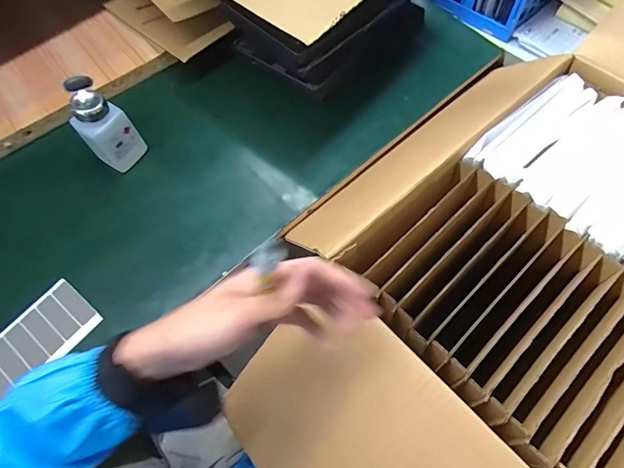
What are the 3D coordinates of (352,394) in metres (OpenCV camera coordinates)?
(0.040, 0.160, 0.411)

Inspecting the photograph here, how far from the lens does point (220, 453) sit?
55.0cm

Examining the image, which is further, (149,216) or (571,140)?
(149,216)

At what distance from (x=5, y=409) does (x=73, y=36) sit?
62.2 cm

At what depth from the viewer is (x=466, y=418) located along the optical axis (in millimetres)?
406

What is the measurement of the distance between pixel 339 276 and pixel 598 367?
31.3 centimetres

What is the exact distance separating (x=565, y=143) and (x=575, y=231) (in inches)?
4.81

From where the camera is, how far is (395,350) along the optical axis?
41.0cm

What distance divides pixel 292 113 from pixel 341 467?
0.449 metres

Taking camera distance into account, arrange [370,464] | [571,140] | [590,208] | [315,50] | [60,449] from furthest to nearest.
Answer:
[315,50] > [571,140] > [590,208] > [370,464] > [60,449]

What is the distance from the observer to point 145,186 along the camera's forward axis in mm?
596

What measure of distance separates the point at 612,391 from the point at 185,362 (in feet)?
1.334

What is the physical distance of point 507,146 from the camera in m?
0.498

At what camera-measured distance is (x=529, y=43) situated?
0.631 metres

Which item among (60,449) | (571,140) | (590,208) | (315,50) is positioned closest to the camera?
(60,449)

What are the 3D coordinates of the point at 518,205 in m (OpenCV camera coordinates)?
(0.237, -0.032, 0.472)

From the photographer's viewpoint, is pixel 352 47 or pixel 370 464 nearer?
pixel 370 464

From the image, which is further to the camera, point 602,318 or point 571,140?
point 571,140

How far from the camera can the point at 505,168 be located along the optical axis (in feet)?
1.602

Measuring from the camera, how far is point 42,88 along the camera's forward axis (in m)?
0.637

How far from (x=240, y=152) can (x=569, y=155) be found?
422 millimetres

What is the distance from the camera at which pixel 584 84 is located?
53.6cm

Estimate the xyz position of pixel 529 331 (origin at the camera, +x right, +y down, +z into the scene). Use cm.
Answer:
(23.4, 10.5, 44.4)
